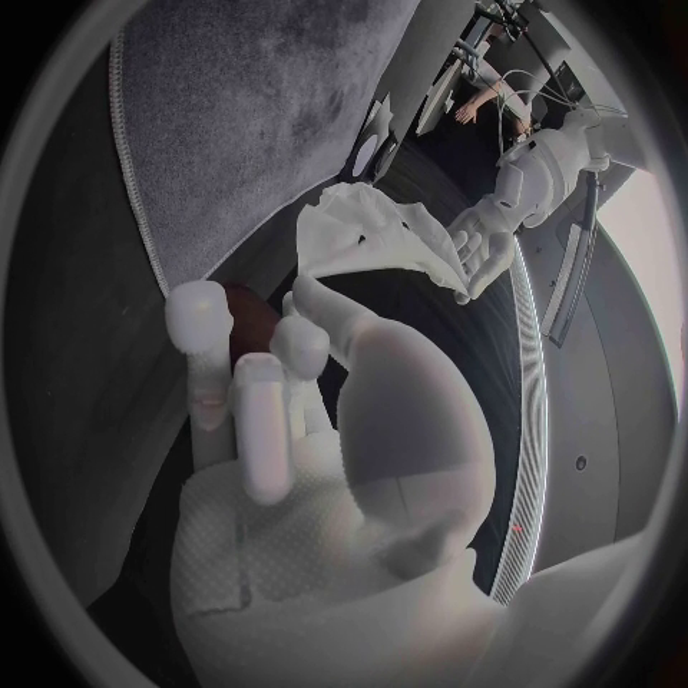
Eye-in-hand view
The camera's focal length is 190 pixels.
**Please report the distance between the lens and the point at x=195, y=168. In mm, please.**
84

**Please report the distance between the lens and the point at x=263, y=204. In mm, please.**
172

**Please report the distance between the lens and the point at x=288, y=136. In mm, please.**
138

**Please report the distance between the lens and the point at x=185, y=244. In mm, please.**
113

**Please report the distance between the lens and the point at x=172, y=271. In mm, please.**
114

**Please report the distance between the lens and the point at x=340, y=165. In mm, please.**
260

